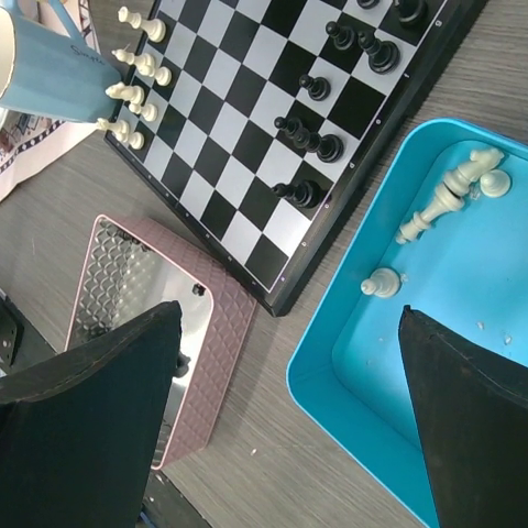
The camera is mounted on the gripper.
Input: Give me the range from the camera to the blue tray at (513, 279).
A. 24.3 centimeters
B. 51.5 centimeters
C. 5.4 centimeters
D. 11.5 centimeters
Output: A.
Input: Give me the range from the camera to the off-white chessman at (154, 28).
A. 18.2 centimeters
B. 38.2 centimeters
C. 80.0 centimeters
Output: B.
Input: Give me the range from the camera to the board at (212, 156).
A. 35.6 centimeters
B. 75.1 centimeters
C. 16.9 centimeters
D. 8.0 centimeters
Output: A.
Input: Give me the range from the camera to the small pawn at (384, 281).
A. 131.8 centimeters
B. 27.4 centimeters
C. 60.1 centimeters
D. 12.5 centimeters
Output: B.
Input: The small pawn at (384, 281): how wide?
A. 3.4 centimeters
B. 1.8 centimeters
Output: B.
